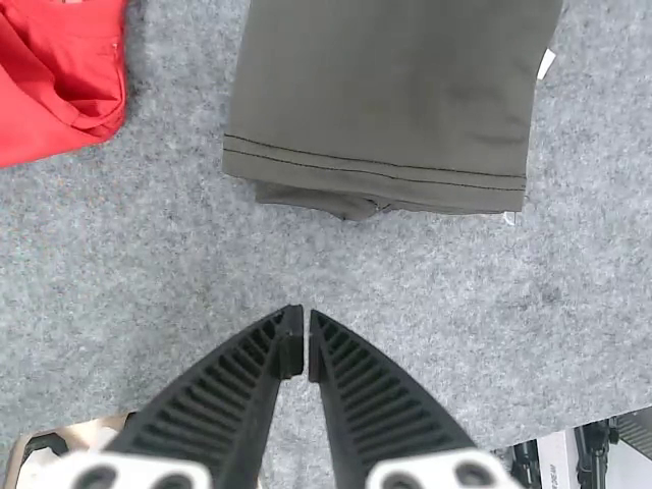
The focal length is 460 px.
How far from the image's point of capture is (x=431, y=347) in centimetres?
29.2

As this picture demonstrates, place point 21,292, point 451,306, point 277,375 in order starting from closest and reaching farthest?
1. point 277,375
2. point 21,292
3. point 451,306

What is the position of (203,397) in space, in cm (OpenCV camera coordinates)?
(-2.7, 3.1, 9.3)

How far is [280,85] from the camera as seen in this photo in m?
0.224

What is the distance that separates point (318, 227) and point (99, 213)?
0.117m

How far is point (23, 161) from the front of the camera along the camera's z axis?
8.62 inches

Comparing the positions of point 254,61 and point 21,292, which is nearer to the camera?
point 254,61

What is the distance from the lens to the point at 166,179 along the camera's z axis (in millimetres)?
245

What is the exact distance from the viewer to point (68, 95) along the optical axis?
0.212 m

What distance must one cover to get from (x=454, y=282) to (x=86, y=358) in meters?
0.218

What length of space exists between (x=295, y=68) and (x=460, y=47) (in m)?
0.082

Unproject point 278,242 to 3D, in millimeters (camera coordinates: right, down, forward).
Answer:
(-33, -1, 261)

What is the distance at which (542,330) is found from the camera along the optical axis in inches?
11.90

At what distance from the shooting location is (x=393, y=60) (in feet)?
0.759

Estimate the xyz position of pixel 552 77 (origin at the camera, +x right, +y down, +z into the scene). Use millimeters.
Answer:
(126, -98, 269)

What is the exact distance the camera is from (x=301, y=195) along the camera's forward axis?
239 millimetres

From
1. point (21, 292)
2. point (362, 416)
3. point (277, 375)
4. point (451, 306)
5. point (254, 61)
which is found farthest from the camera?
point (451, 306)

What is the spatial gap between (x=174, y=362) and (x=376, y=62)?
19.8cm

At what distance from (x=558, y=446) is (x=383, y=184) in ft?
3.625

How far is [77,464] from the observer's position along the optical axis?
72 mm

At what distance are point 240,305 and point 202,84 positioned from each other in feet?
0.399

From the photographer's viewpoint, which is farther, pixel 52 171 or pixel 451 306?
pixel 451 306

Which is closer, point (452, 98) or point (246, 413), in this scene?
point (246, 413)
